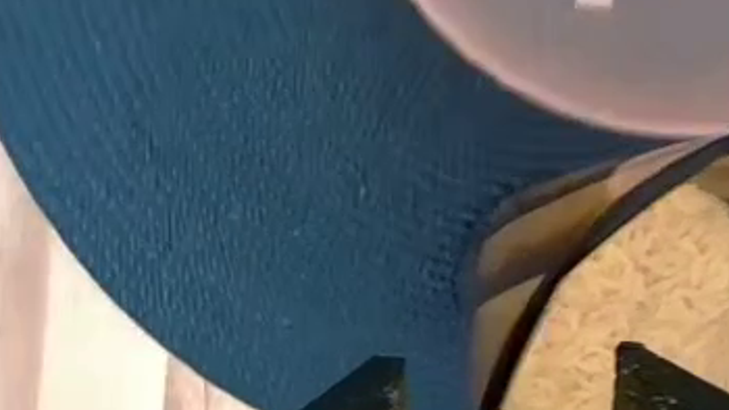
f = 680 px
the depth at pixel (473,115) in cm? The camera's distance to pixel (473,115) comes out to 22.4 cm.
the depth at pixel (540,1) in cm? The camera's distance to pixel (540,1) comes out to 21.3 cm.
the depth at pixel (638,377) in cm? The camera's distance to pixel (638,377) comes out to 8.8 cm.
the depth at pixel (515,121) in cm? The camera's distance to pixel (515,121) comes out to 22.4 cm.
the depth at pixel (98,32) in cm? The camera's distance to pixel (98,32) comes out to 22.6 cm.
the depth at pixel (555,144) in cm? The camera's distance to pixel (555,144) comes out to 22.4 cm.
